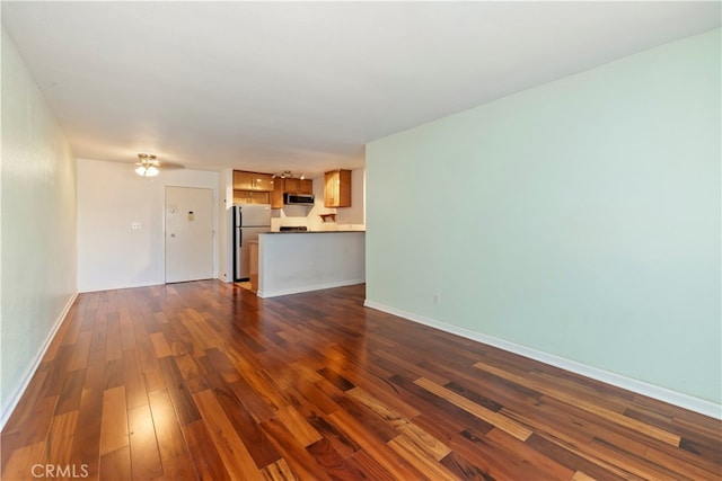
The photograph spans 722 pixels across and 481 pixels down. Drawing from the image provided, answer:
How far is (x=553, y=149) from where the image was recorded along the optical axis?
2.61 meters

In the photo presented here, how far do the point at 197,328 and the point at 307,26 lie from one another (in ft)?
10.5

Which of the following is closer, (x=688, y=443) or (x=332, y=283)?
(x=688, y=443)

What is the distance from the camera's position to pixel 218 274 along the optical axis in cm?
693

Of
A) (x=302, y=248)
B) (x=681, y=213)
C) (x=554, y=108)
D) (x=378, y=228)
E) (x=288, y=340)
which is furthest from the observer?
(x=302, y=248)

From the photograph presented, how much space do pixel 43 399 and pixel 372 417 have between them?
2196 millimetres

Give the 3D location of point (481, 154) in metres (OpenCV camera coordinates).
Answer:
(1.20, -0.85, 3.10)

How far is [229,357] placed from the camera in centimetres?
275

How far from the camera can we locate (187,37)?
194 centimetres

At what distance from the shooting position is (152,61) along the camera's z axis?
7.27ft

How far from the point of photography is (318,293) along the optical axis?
5.33 meters

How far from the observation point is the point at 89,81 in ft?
8.29

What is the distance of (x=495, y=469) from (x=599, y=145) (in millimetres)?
2330

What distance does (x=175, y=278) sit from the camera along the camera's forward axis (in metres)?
6.39

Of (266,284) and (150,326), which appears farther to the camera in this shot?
(266,284)

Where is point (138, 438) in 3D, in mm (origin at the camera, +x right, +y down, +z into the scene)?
(-1219, 1086, 1702)

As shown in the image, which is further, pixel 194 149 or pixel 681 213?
pixel 194 149

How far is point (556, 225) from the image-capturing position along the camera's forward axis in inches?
103

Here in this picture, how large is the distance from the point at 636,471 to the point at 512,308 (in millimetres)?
1479

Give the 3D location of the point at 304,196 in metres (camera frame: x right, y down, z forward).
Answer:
(-1.35, -1.04, 7.37)

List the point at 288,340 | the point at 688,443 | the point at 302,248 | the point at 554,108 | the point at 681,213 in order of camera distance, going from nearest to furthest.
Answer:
the point at 688,443 < the point at 681,213 < the point at 554,108 < the point at 288,340 < the point at 302,248

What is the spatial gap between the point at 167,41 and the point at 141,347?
2.64 m

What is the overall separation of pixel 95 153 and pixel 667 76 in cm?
691
